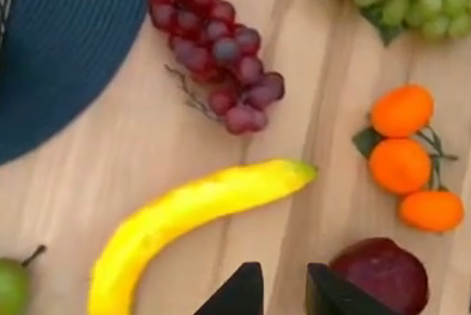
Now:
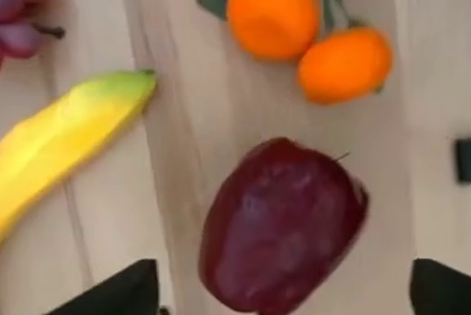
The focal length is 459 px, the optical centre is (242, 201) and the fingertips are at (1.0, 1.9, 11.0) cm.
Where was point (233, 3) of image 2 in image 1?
[379, 150]
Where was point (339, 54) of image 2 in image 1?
[432, 204]
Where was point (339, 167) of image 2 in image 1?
[423, 269]
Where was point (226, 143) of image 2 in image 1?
[338, 229]
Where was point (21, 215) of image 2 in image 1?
[186, 229]
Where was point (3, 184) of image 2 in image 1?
[195, 205]
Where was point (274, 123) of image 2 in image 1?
[371, 229]
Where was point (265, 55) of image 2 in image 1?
[387, 187]
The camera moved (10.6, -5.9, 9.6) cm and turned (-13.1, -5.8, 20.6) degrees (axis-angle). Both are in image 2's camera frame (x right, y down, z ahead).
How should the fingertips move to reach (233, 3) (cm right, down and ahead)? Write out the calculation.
In image 1: (379, 150)
Lens distortion: small
Corrected for the turn = (379, 150) rotated by (13.1, 5.8, -20.6) degrees = (392, -23)
Shift in x = 392 - 233 = 159 px
Pixels from centre = 392 - 242 = 150 px
Depth = (focal length * move right - pixels from centre * move ahead) / shift = (459 * 10.6 - 150 * 9.6) / 159 = (4865.4 - 1440) / 159 = 3425.4 / 159 = 21.5 cm
Right of the camera = (x - centre x) * depth / focal length = (233 - 242) * 21.5 / 459 = -0.4 cm
Down from the camera = (y - centre y) * depth / focal length = (3 - 201) * 21.5 / 459 = -9.3 cm
From the fingertips = (right, down, depth) - fingertips = (-0.4, -9.3, 21.5) - (1.0, 1.9, 11.0) = (-1.4, -11.2, 10.5) cm
Would closing now pinch that exact spot? no
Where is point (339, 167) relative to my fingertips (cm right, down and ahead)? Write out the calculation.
In image 1: (423, 269)
Lens distortion: small
Corrected for the turn = (423, 269) rotated by (13.1, 5.8, -20.6) degrees = (474, 86)
Shift in x = 474 - 339 = 135 px
Pixels from centre = 474 - 242 = 232 px
Depth = (focal length * move right - pixels from centre * move ahead) / shift = (459 * 10.6 - 232 * 9.6) / 135 = (4865.4 - 2227.2) / 135 = 2638.2 / 135 = 19.5 cm
Right of the camera = (x - centre x) * depth / focal length = (339 - 242) * 19.5 / 459 = 4.1 cm
Down from the camera = (y - centre y) * depth / focal length = (167 - 201) * 19.5 / 459 = -1.4 cm
From the fingertips = (right, down, depth) - fingertips = (4.1, -1.4, 19.5) - (1.0, 1.9, 11.0) = (3.1, -3.3, 8.5) cm
Would closing now pinch that exact spot? no
